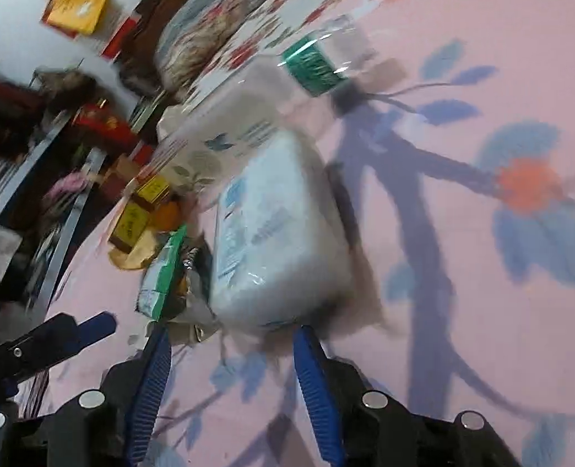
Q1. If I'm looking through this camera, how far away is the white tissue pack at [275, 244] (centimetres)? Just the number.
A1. 12.8

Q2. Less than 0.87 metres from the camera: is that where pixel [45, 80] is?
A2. No

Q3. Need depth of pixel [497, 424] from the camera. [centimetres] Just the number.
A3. 7.3

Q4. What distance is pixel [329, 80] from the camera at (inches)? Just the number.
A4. 7.9

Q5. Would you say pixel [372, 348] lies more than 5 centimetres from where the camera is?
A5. Yes

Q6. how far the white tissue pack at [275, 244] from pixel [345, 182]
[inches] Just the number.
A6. 2.6

